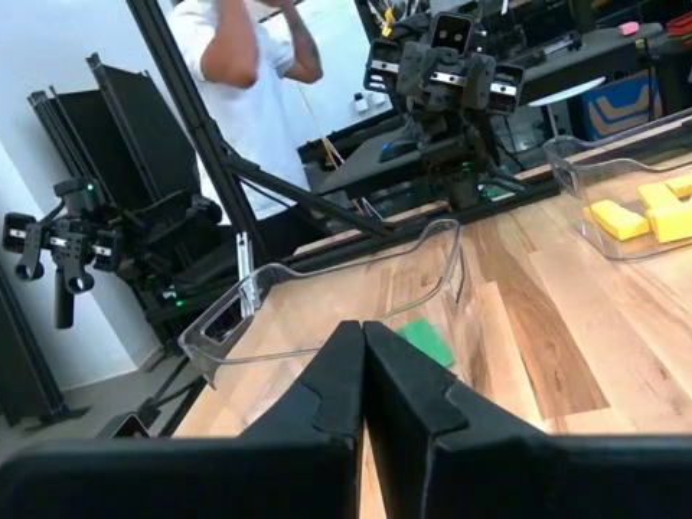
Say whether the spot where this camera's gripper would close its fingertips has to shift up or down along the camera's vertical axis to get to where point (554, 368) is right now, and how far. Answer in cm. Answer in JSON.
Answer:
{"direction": "down", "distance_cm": 6.6}

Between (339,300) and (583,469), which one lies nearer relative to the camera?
(583,469)

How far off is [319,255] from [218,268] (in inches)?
7.59

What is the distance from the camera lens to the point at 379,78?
0.56 meters

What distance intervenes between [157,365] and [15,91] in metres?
1.82

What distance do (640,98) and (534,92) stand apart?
2012mm

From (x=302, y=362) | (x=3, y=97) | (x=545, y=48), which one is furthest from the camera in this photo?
(x=3, y=97)

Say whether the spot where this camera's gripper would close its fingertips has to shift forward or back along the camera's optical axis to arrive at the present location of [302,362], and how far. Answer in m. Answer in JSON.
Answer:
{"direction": "forward", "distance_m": 0.219}

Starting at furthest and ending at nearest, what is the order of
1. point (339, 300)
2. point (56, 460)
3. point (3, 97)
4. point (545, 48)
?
point (3, 97) > point (545, 48) > point (339, 300) > point (56, 460)

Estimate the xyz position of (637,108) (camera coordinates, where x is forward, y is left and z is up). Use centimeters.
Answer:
(258.2, -156.7, 81.1)

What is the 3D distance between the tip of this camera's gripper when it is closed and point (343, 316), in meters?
0.51

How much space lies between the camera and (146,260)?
86.4 centimetres

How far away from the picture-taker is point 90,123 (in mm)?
2605

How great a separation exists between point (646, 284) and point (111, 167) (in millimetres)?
2835

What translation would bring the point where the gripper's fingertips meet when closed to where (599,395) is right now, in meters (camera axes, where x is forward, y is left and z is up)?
(0.220, -0.169, -0.075)

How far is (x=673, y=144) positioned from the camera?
2.300 feet

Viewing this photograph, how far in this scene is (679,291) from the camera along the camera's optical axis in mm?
400

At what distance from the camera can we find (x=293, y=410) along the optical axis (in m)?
0.07

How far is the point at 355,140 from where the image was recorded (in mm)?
3512

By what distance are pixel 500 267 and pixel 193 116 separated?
505 millimetres

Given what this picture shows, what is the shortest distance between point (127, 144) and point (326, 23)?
165.1cm

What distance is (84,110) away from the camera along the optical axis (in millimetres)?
2585

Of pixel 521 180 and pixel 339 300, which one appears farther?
pixel 521 180

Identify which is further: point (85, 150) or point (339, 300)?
point (85, 150)

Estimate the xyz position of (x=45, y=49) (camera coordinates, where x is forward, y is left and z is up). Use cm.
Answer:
(268.0, 179.3, 125.1)

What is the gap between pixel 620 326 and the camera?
38.8 centimetres

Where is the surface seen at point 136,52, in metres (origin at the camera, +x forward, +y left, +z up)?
(3.230, 1.489, 1.467)
